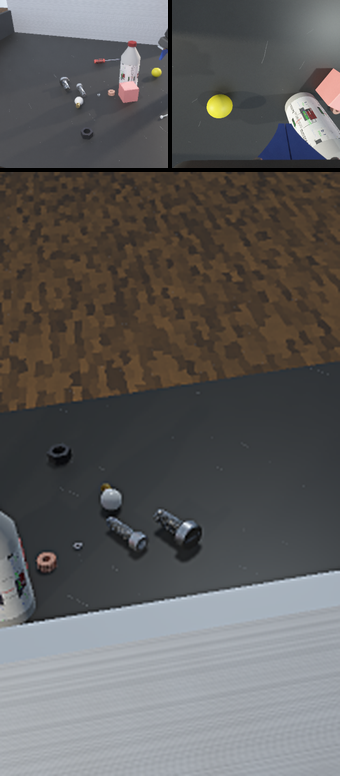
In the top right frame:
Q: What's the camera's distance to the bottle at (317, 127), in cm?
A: 16.8 centimeters
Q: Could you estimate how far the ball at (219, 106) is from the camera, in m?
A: 0.211 meters
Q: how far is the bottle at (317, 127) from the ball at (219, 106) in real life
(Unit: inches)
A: 5.9 inches
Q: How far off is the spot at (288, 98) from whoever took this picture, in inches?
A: 10.0 inches
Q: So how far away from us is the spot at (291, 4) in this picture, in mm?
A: 176 millimeters
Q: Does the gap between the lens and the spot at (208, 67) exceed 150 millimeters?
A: Yep
